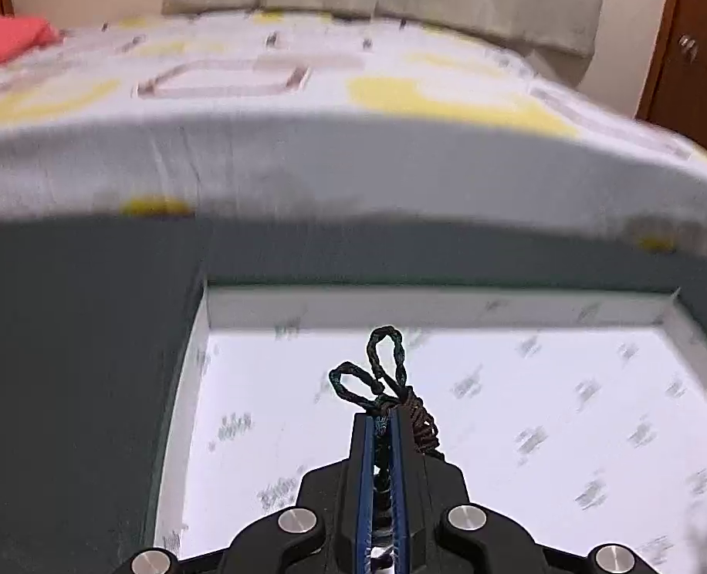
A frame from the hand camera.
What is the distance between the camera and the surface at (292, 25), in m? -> 1.205 meters
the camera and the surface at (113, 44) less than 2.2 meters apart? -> yes
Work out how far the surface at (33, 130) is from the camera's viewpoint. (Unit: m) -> 0.414 meters
